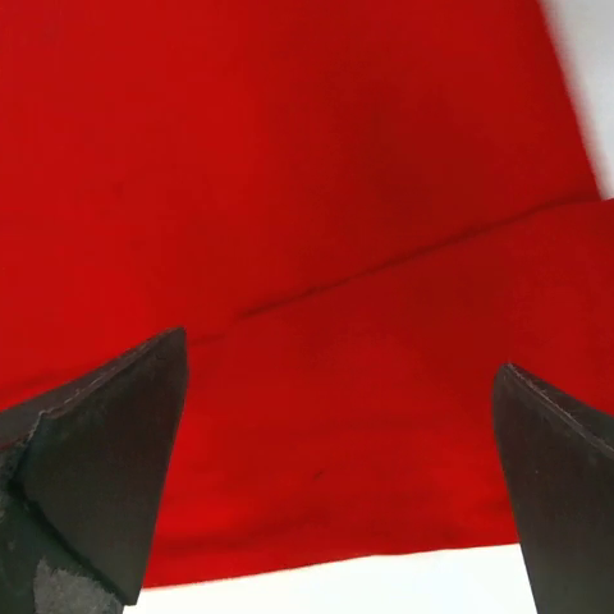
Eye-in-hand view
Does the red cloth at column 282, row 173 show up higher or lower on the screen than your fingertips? The red cloth at column 282, row 173 is higher in the photo.
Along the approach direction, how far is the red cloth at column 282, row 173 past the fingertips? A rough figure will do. Looks like 11 centimeters.
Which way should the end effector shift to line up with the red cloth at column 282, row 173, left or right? That's left.
